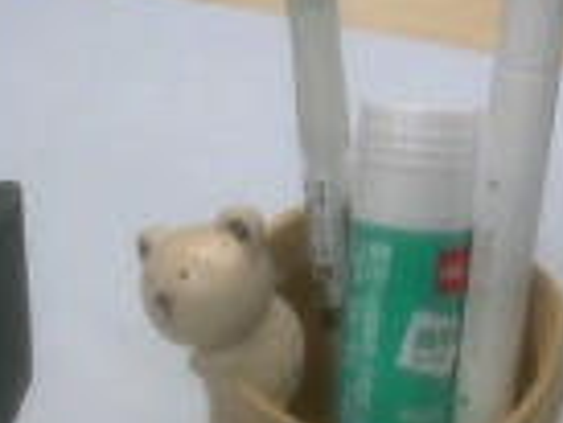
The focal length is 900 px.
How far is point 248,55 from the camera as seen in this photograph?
1.376ft

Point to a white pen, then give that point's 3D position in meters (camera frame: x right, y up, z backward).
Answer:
[519, 162], at (0.046, 0.010, -0.178)

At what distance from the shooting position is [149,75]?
1.381ft

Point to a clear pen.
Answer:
(314, 100)

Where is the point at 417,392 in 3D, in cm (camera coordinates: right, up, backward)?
(2.8, -3.7, -18.8)

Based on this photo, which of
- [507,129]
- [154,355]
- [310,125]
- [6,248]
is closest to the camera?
[6,248]

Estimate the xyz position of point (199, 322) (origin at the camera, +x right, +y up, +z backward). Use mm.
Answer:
(-16, -22, -175)

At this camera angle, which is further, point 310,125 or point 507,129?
point 310,125

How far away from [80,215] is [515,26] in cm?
22.2

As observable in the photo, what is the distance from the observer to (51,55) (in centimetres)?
45.2

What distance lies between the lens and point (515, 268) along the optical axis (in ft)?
0.598

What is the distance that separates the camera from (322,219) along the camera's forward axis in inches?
7.96

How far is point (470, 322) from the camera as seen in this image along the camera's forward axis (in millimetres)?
188

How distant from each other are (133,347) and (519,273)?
15.4cm

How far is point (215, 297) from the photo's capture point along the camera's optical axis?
17.4 centimetres

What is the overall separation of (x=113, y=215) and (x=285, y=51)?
124mm

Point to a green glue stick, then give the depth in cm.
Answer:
[408,322], 18.6 cm

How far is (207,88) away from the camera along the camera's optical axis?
405 millimetres

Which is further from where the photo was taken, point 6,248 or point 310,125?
point 310,125

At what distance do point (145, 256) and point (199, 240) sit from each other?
1.5cm
